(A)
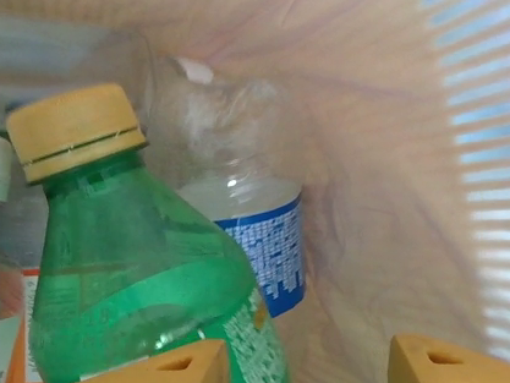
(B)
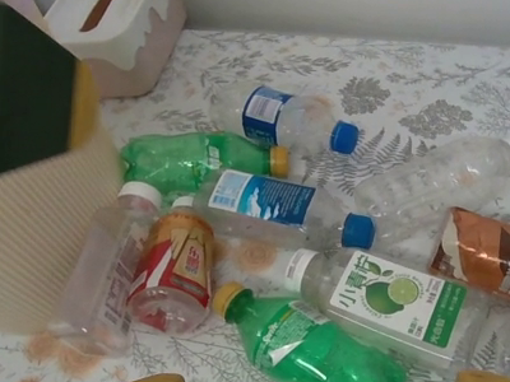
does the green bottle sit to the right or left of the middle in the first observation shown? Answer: left
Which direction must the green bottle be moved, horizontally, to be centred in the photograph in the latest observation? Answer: left
